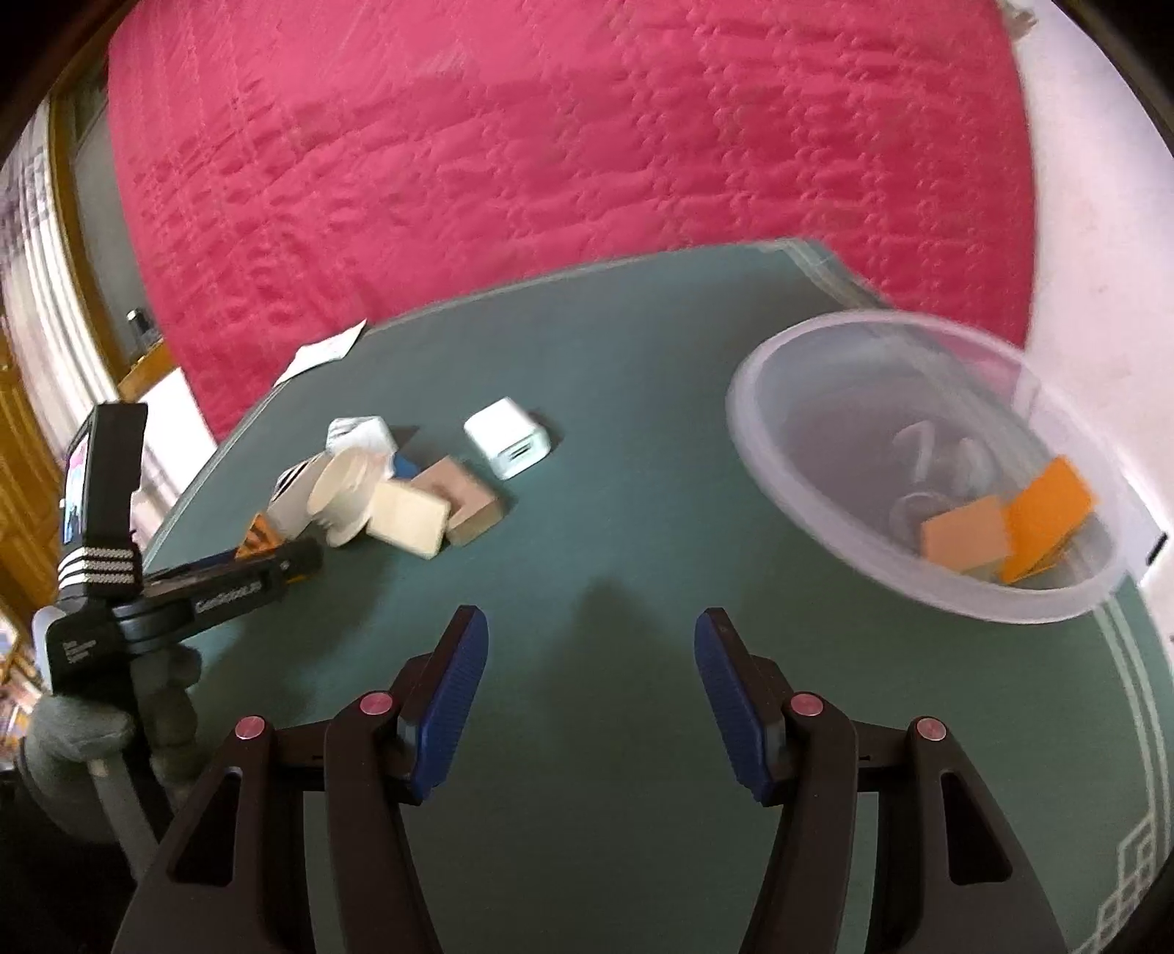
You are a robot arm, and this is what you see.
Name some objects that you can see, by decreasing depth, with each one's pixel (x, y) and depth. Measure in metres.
- white paper: [334, 348]; 0.568 m
- white paper: [371, 434]; 0.283 m
- white box: [511, 442]; 0.237 m
- beige block: [475, 508]; 0.214 m
- beige block: [406, 516]; 0.209 m
- clear plastic bowl: [863, 427]; 0.208 m

